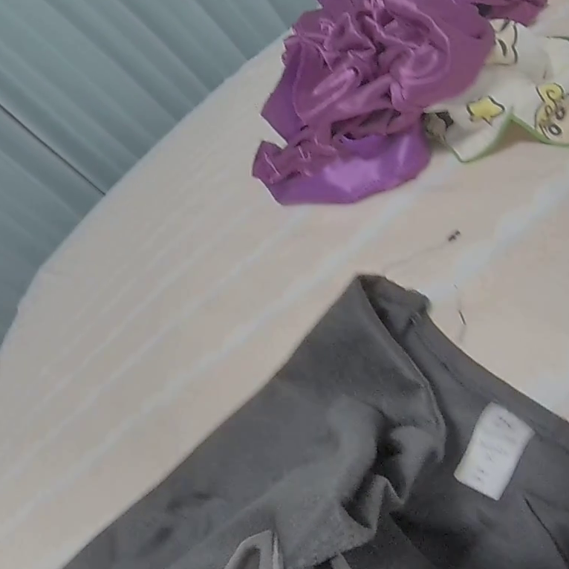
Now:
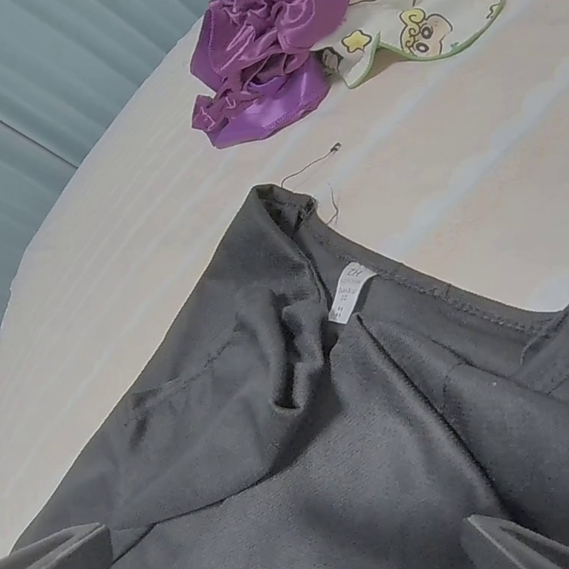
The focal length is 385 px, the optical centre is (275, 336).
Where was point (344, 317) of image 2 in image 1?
[492, 488]
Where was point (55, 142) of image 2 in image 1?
[86, 164]
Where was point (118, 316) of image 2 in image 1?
[141, 385]
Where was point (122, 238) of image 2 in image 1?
[152, 286]
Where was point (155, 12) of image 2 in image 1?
[205, 49]
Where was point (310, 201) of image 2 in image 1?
[425, 303]
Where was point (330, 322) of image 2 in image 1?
[464, 481]
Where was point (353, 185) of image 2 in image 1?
[484, 292]
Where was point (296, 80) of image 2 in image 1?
[395, 142]
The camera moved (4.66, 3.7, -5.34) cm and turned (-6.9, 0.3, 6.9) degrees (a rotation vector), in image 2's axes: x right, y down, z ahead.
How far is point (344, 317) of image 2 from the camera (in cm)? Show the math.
In image 1: (492, 488)
Lens distortion: too large to triangulate
Depth by eye ≈ 17.6 cm
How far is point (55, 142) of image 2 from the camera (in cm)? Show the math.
In image 1: (86, 164)
Lens distortion: too large to triangulate
Depth by eye ≈ 133.6 cm
